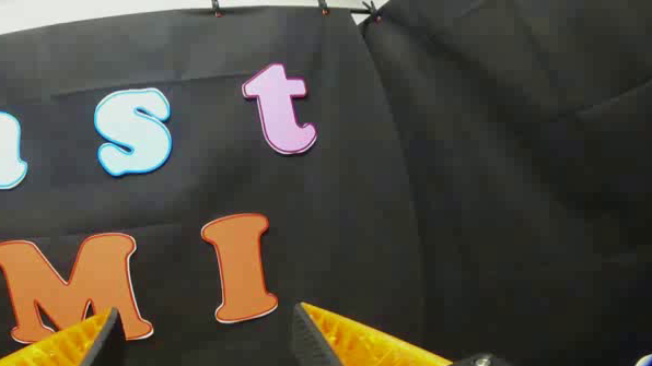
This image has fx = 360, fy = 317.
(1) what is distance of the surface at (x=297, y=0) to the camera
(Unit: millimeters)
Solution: 1429 millimeters
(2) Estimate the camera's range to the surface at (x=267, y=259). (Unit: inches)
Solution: 32.5 inches
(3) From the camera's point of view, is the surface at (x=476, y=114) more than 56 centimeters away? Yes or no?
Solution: yes
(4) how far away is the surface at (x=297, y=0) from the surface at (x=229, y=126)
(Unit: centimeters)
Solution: 100.0 centimeters
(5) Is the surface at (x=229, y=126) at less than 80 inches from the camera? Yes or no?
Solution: yes
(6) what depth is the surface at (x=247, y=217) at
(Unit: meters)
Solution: 0.818 meters
